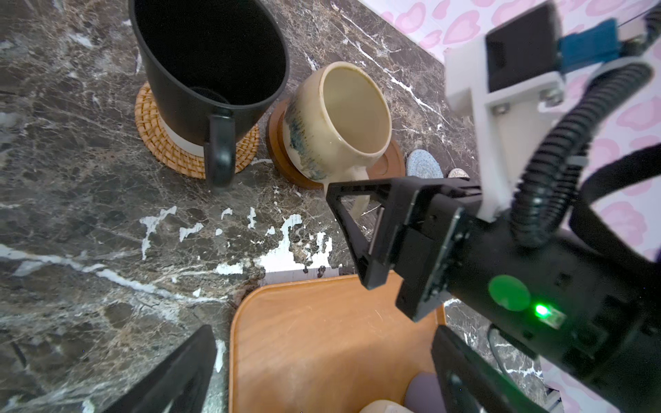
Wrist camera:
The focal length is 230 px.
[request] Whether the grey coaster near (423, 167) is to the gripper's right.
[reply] yes
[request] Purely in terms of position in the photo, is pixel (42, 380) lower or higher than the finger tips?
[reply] lower
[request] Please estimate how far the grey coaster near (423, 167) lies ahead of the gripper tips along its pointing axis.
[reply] ~33 cm
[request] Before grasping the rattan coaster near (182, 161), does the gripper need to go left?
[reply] yes
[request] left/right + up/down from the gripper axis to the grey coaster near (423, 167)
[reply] 18 cm right / 4 cm down
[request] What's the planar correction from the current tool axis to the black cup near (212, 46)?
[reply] 8 cm left / 11 cm up
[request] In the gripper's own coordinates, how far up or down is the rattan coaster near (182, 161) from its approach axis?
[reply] 3 cm up
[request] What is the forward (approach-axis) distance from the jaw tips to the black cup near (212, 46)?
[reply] ~15 cm
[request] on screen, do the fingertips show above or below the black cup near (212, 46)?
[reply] below
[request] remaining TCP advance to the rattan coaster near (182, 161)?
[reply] ~14 cm
